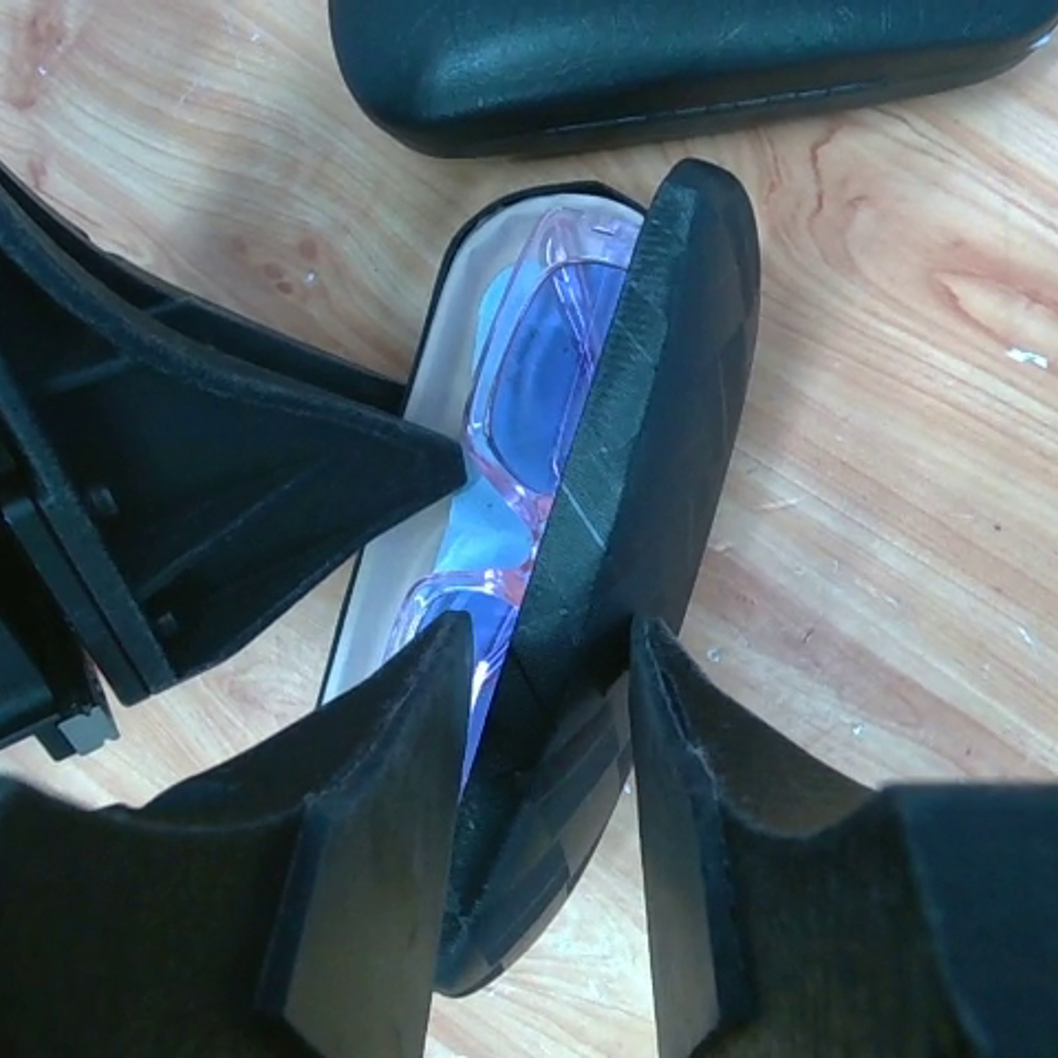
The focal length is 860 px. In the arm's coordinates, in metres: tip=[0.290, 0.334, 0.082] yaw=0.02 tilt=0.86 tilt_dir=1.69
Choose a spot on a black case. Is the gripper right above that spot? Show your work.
Black case: at (461, 78)
Where the gripper would land: (547, 635)
Error right in the picture ≈ -0.024 m
Error up in the picture ≈ 0.114 m
Picture right, in the arm's axes = (cos(yaw), sin(yaw)) = (cos(0.02), sin(0.02)) = (1.000, 0.020)
Picture up, in the arm's axes = (-sin(yaw), cos(yaw)) = (-0.020, 1.000)
Move = error right × picture right + error up × picture up = -0.024 × (1.000, 0.020) + 0.114 × (-0.020, 1.000) = (-0.026, 0.114) m
Goal = tip + move = (0.290, 0.334) + (-0.026, 0.114) = (0.264, 0.448) m
Length of the move = √((-0.026)² + 0.114²) = 0.117 m
Lined up (within 0.02 m)? 0.117 ≥ 0.02, so no
